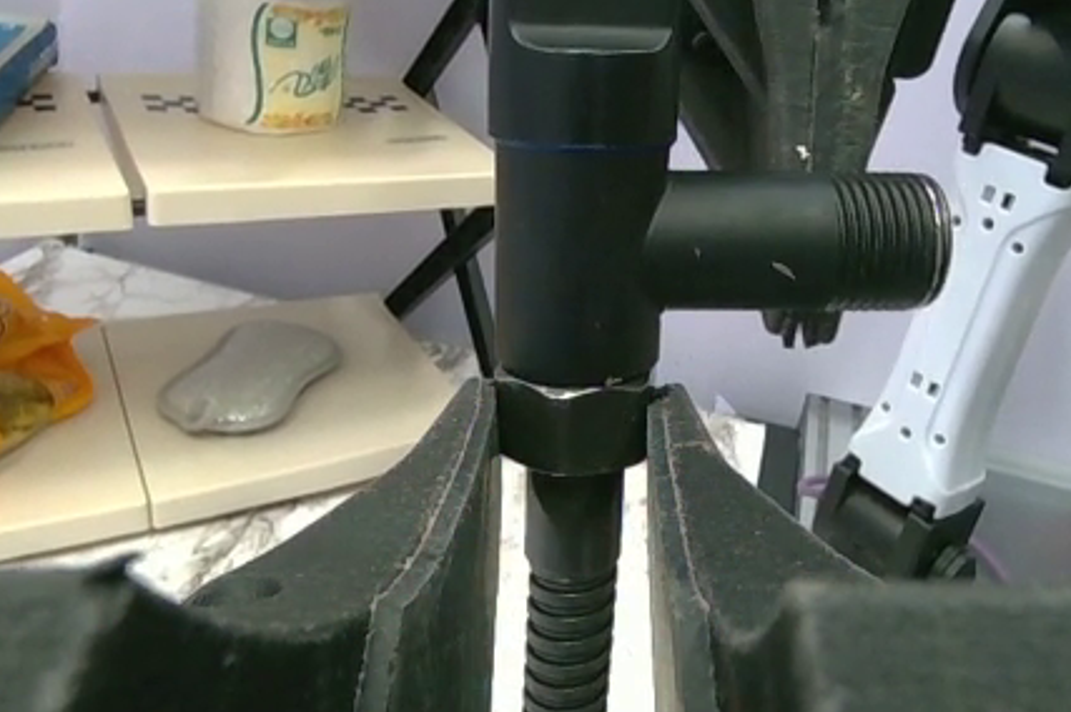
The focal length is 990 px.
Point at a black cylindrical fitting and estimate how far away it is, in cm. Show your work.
Position in the image: (741, 241)
Endpoints: (648, 241), (951, 241)
Size in the image = 951 - 648 = 303 px
True size ≈ 4.2 cm
Distance = focal length · true size / size in the image = 990 · 4.2 / 303 = 13.7 cm
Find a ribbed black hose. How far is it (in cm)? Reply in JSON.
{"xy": [573, 612], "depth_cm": 14.5}
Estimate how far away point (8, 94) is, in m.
0.601
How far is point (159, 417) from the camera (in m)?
0.684
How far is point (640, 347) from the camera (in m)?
0.138
